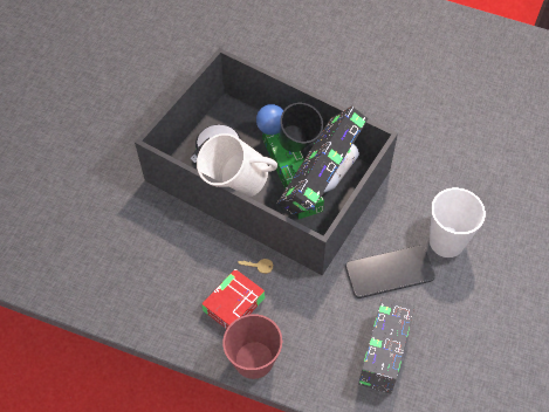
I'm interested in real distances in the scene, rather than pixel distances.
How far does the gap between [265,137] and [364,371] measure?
502mm

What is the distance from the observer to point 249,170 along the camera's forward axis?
1327mm

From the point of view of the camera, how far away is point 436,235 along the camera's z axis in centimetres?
133.5

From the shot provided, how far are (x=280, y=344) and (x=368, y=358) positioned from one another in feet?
0.453

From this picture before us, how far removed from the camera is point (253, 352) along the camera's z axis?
50.85 inches

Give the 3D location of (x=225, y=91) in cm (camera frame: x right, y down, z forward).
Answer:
(-9.8, -22.8, 157.7)

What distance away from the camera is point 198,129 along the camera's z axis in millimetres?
1533

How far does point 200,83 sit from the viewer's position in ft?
4.821

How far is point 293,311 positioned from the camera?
4.373 feet

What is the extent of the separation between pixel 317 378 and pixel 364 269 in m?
0.211

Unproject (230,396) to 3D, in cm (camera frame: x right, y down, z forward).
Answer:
(-11.8, 51.1, 212.5)

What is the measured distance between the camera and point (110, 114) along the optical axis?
1.557m

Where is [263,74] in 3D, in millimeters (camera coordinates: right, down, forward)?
(-19, -245, 1457)

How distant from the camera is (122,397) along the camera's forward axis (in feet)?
6.987

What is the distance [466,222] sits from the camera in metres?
1.373

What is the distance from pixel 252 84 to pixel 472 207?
18.94 inches

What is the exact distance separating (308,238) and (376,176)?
7.53 inches
